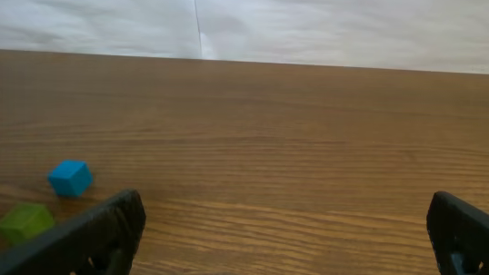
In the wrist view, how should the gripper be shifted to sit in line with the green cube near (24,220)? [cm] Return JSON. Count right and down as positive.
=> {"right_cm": -23.1, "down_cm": 13.2}
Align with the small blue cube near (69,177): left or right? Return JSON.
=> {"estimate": "left"}
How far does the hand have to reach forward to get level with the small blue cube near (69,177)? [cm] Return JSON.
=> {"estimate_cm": 16.3}
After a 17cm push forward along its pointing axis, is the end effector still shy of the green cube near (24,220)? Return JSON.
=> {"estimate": false}
